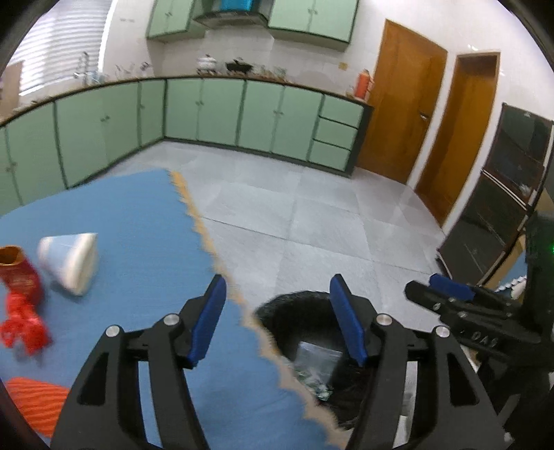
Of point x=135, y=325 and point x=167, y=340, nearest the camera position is point x=167, y=340.
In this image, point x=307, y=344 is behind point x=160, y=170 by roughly 13.1 centimetres.
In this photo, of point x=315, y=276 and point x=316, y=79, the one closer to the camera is point x=315, y=276.
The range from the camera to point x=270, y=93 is 168.8 centimetres.
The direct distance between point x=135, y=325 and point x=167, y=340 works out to 14.5 centimetres.
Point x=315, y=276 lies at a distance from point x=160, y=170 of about 78.1 centimetres.
